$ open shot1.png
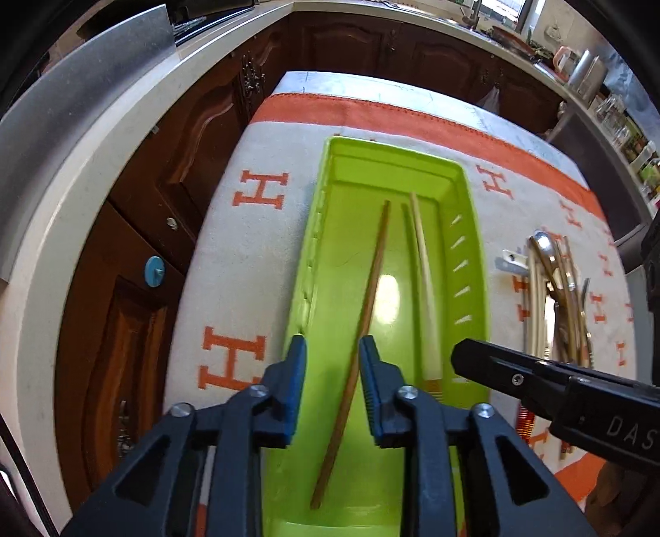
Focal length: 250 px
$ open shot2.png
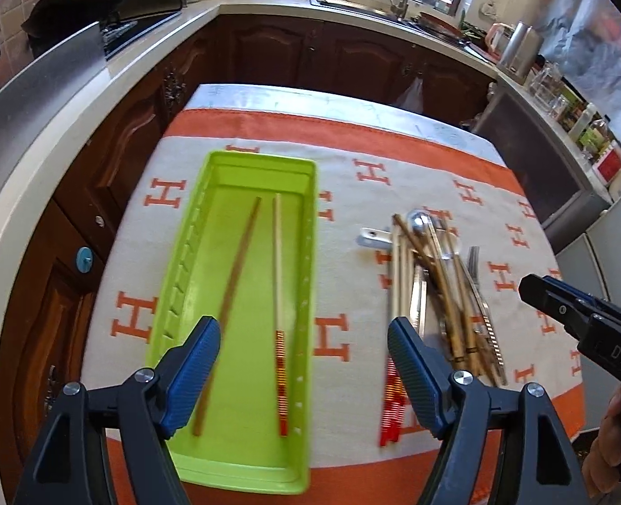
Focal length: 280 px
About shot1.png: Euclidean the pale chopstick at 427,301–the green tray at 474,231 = 6.2 cm
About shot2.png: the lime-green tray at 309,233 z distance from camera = 24.7 cm
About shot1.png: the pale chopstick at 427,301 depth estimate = 17.6 cm
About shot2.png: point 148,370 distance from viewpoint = 7.2 cm
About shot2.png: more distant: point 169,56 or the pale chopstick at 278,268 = point 169,56
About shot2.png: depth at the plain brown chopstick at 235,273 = 25.0 cm
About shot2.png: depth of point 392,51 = 75.1 cm
